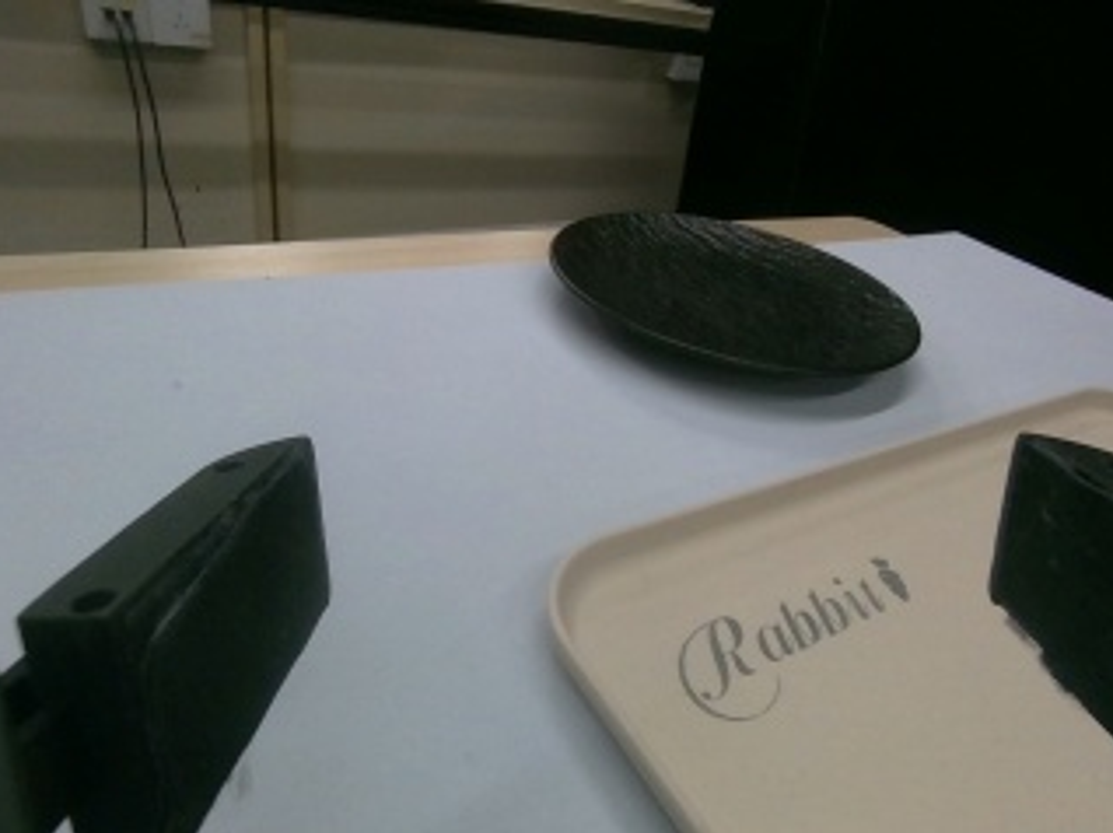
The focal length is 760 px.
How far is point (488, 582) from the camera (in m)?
0.234
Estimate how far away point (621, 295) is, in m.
0.408
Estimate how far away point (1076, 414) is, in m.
0.399
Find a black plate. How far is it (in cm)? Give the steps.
Position in the image: (736, 292)
Opposite edges: (551, 262), (919, 329)
Size in pixels = sqrt((919 - 551)^2 + (329 - 262)^2) = 374 px
Physical size ≈ 20.3 cm
Depth = focal length * physical size / size in pixels = 760 * 20.3 / 374 = 41.3 cm
